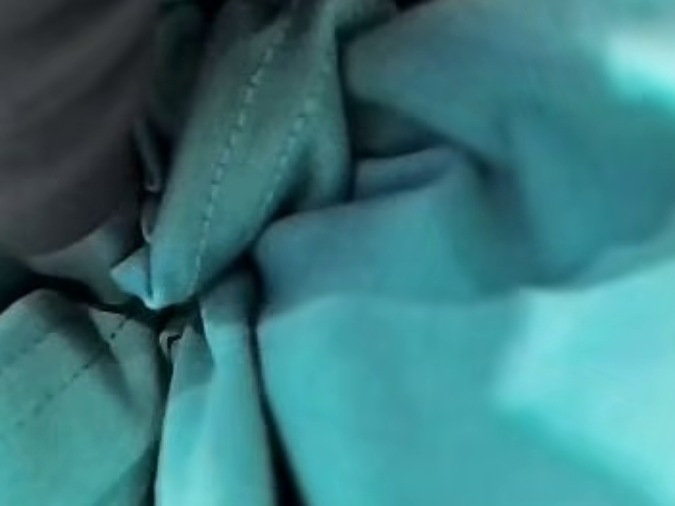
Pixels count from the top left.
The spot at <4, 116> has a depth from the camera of 2.6 inches.
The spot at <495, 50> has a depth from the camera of 3.1 inches.
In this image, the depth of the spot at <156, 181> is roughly 3.3 inches.
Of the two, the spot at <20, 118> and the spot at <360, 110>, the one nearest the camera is the spot at <20, 118>.
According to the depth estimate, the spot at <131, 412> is 3.2 inches from the camera.
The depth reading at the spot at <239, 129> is 3.2 inches.
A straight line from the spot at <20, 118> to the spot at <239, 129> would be 1.1 inches long.
